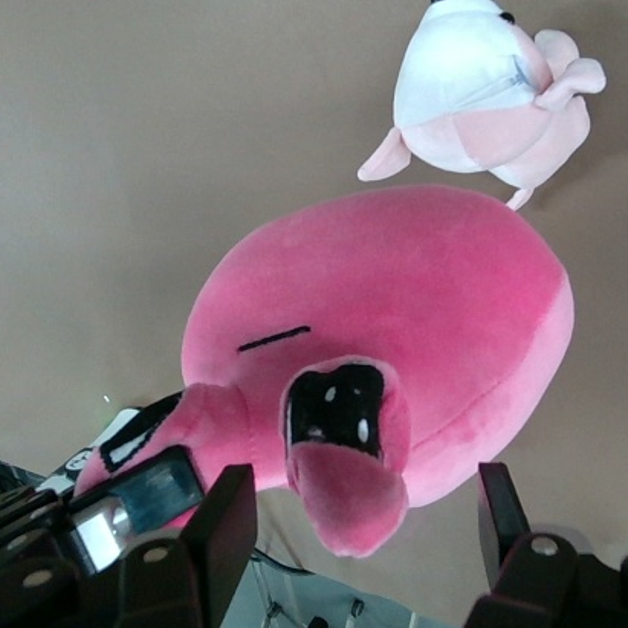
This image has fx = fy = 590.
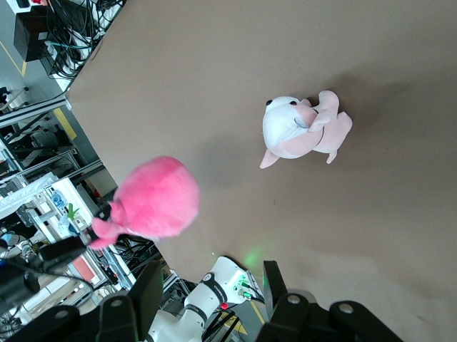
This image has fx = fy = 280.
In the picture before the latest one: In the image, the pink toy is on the right.
